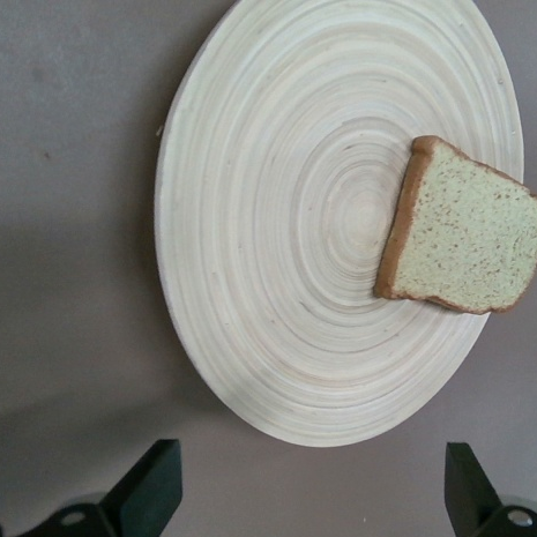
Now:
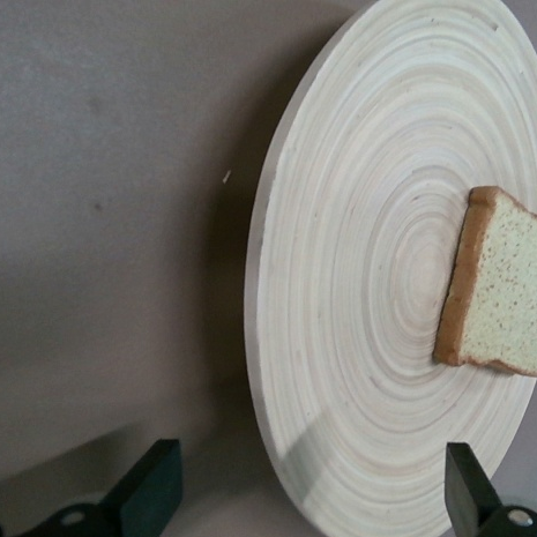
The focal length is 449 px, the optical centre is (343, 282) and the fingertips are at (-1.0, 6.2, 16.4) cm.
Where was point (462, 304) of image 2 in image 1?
[398, 244]
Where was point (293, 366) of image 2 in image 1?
[209, 284]
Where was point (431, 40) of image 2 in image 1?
[346, 2]
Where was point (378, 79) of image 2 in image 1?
[288, 41]
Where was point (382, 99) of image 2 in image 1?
[297, 59]
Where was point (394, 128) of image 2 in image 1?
[316, 84]
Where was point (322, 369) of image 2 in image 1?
[244, 290]
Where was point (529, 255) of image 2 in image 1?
[472, 201]
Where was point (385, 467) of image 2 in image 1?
[314, 377]
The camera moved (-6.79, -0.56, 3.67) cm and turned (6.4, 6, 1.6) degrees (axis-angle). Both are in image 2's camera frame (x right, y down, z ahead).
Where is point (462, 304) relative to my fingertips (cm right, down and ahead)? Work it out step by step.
In image 1: (398, 244)
Lens distortion: small
Corrected for the turn = (398, 244) rotated by (-6.4, -6, -1.6) degrees = (350, 294)
Disparity in x = 350 - 462 = -112 px
Pixels from centre = 350 - 343 = 7 px
Depth = (focal length × move right - pixels from centre × move ahead) / disparity = (449 × (-6.79) - 7 × 3.67) / (-112) = (-3048.71 - 25.69) / (-112) = -3074.4 / (-112) = 27.4 cm
Right of the camera = (x - centre x) × depth / focal length = (462 - 343) × 27.4 / 449 = 7.3 cm
Down from the camera = (y - centre y) × depth / focal length = (304 - 282) × 27.4 / 449 = 1.3 cm
From the fingertips = (right, down, depth) - fingertips = (7.3, 1.3, 27.4) - (-1.0, 6.2, 16.4) = (8.3, -4.9, 11.0) cm
If I closed now, would that point be between the fingertips? no
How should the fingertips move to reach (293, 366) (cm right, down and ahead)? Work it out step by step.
In image 1: (209, 284)
Lens distortion: small
Corrected for the turn = (209, 284) rotated by (-6.4, -6, -1.6) degrees = (156, 340)
Disparity in x = 156 - 293 = -137 px
Pixels from centre = 156 - 343 = -187 px
Depth = (focal length × move right - pixels from centre × move ahead) / disparity = (449 × (-6.79) - (-187) × 3.67) / (-137) = (-3048.71 - (-686.29)) / (-137) = -2362.42 / (-137) = 17.2 cm
Right of the camera = (x - centre x) × depth / focal length = (293 - 343) × 17.2 / 449 = -1.9 cm
Down from the camera = (y - centre y) × depth / focal length = (366 - 282) × 17.2 / 449 = 3.2 cm
From the fingertips = (right, down, depth) - fingertips = (-1.9, 3.2, 17.2) - (-1.0, 6.2, 16.4) = (-0.9, -3.0, 0.8) cm
If I closed now, would that point be between the fingertips? no
